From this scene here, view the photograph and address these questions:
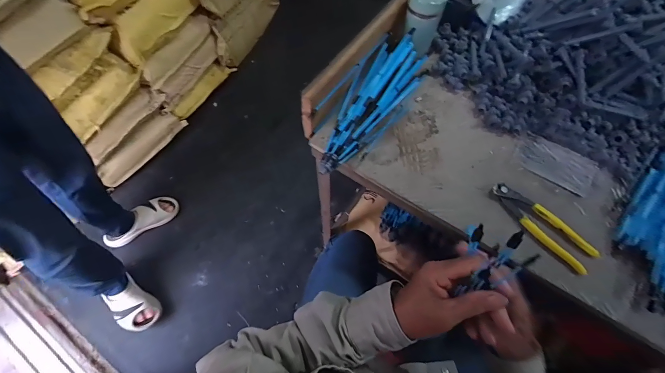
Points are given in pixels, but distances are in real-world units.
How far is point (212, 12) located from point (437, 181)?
1253 millimetres

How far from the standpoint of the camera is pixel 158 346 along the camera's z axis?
104.9cm

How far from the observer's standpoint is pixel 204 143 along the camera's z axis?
1.405 meters

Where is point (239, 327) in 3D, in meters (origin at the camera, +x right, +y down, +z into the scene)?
(-0.335, 0.509, 1.066)

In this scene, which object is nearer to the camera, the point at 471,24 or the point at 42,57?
the point at 471,24

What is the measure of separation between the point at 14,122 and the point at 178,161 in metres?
0.744

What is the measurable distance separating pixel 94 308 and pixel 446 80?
52.00 inches

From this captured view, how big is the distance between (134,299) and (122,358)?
0.200 m

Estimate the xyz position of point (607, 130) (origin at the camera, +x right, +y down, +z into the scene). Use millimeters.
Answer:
(458, -94, 495)

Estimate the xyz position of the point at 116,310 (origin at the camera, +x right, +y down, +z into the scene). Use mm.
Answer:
(-745, 431, 1025)

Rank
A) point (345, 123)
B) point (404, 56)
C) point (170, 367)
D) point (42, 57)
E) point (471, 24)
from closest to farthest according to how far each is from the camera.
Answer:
point (345, 123) → point (404, 56) → point (471, 24) → point (42, 57) → point (170, 367)

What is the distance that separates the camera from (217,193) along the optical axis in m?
1.277

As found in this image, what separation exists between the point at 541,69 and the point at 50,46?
1.297 metres

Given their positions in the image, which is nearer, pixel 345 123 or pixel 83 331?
pixel 345 123

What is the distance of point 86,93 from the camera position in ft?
3.374

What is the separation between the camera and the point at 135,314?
3.358 ft

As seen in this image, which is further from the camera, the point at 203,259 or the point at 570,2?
the point at 203,259

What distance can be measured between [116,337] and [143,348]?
0.335 feet

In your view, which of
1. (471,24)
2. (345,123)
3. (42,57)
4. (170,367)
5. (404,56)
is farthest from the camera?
(170,367)

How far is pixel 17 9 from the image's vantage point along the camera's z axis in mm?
789

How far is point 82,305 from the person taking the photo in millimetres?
1035

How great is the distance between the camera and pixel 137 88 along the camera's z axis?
1.144m

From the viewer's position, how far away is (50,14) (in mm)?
858
